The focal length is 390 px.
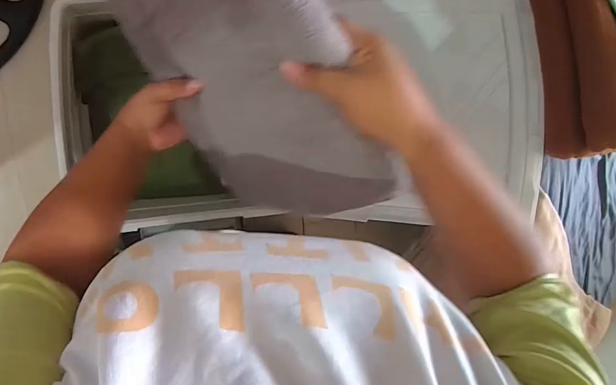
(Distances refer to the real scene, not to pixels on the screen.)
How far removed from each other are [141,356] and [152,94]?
30.1 cm

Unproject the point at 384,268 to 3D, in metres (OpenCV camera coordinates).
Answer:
(0.053, 0.050, 0.253)

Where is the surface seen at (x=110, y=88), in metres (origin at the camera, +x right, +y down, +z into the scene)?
(-0.316, -0.176, 0.558)

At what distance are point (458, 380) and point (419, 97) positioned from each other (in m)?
0.196

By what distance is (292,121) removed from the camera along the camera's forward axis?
0.310 metres

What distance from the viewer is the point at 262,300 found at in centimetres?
20.4

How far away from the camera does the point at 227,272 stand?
214 mm

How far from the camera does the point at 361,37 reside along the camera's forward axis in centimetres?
26.5

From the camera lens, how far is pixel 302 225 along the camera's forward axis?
3.029ft

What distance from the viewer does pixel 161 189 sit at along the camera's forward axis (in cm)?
65.6

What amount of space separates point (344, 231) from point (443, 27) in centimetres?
48.9

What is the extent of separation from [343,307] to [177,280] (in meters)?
0.096

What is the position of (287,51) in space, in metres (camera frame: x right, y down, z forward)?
(-0.011, -0.098, 0.257)

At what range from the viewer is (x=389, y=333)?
0.667 ft

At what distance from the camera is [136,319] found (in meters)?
0.175

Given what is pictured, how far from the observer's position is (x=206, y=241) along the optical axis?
0.776 ft
